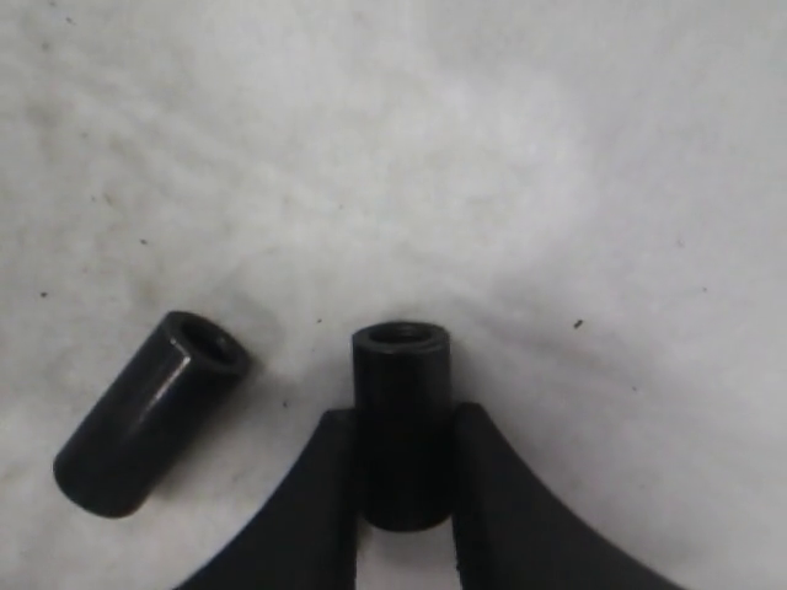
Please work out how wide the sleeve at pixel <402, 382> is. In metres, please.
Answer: 0.016 metres
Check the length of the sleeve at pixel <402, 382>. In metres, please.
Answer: 0.038 metres
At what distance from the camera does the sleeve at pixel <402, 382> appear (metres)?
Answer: 0.104 metres
